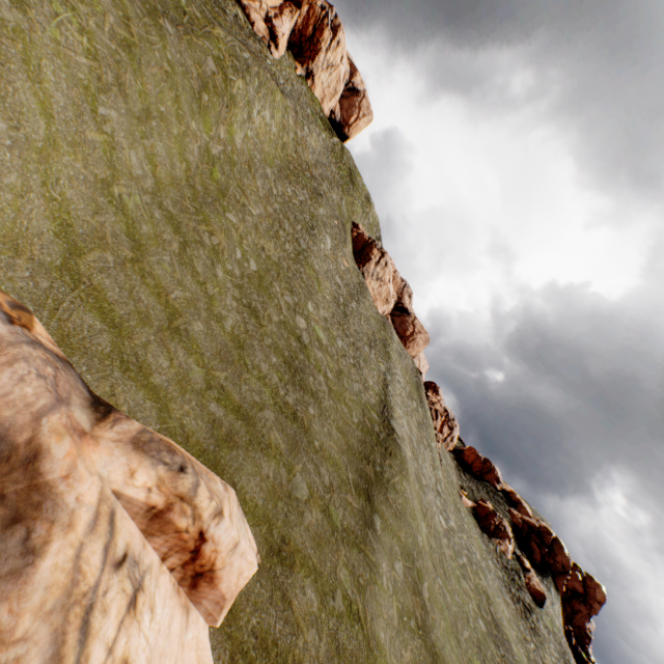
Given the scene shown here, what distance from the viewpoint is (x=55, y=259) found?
1038cm

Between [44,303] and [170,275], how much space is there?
616cm

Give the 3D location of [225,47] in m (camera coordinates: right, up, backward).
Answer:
(-8.11, 21.73, -25.33)

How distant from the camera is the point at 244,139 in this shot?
90.2ft

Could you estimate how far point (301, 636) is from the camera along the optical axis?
11.2 metres

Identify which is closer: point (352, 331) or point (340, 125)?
point (352, 331)

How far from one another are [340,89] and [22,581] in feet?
256

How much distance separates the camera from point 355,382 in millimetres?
29391

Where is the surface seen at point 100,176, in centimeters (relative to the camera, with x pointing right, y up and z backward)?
(-907, 607, -1298)

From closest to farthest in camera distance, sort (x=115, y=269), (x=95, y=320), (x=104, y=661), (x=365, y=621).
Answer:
1. (x=104, y=661)
2. (x=95, y=320)
3. (x=115, y=269)
4. (x=365, y=621)

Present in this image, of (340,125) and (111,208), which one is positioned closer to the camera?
(111,208)

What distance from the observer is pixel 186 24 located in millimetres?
21547

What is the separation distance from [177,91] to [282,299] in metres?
13.9

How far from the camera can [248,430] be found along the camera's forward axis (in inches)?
595

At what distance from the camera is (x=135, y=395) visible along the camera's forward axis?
11039 mm

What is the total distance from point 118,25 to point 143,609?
883 inches

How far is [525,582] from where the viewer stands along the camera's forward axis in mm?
41094

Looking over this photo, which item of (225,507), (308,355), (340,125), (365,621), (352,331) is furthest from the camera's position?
(340,125)

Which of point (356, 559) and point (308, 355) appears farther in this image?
point (308, 355)

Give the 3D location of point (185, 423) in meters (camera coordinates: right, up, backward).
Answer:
(-5.49, -3.43, -12.41)

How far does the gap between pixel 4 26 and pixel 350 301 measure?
33.7 m

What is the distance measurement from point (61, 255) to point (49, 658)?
1039 cm

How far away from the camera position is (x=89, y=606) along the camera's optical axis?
17.8 ft
